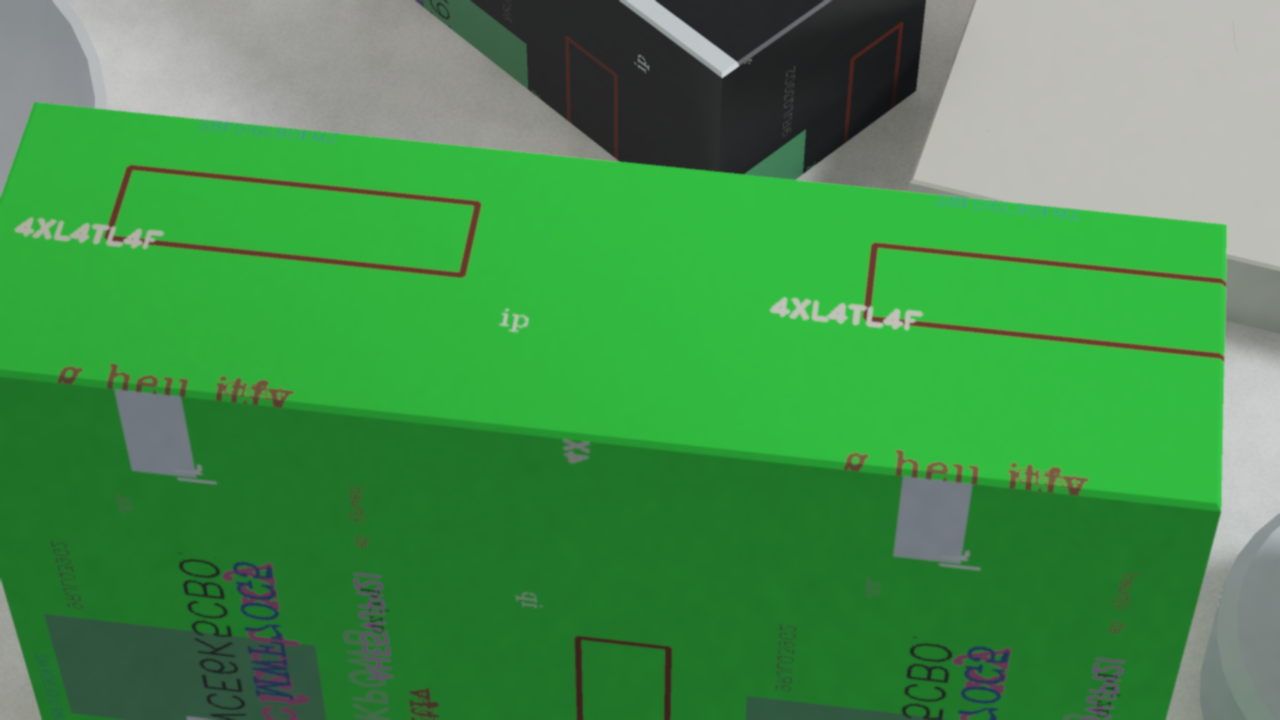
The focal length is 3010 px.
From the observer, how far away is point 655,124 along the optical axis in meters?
0.807

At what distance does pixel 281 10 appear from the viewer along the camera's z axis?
0.871 metres

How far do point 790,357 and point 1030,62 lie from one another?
0.390 metres

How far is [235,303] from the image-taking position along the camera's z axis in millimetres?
457

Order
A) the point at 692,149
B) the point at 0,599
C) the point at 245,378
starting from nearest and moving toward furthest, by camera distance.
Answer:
the point at 245,378 → the point at 0,599 → the point at 692,149

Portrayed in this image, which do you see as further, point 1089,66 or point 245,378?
point 1089,66

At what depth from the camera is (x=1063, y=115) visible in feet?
2.660

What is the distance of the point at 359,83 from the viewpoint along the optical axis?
33.58 inches

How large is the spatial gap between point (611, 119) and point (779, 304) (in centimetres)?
37.2

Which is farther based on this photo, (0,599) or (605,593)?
(0,599)

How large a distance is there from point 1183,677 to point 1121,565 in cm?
29.3

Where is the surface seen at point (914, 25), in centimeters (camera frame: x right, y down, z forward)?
(7.5, -9.2, 82.6)

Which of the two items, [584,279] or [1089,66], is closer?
[584,279]

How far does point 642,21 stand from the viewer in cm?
78.1

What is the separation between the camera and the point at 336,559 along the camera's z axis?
47.6 cm

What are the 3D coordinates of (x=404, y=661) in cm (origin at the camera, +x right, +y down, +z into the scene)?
(-3.9, 5.0, 49.7)

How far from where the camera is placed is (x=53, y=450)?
46.3cm

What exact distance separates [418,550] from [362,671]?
3.9 cm

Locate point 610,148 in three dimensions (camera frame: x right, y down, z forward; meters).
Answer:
(-0.008, -0.058, 0.833)

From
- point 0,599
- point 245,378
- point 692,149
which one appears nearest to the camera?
point 245,378

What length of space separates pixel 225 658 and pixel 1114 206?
35.8 cm

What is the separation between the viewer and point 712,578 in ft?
1.528

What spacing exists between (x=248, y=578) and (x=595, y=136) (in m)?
0.369
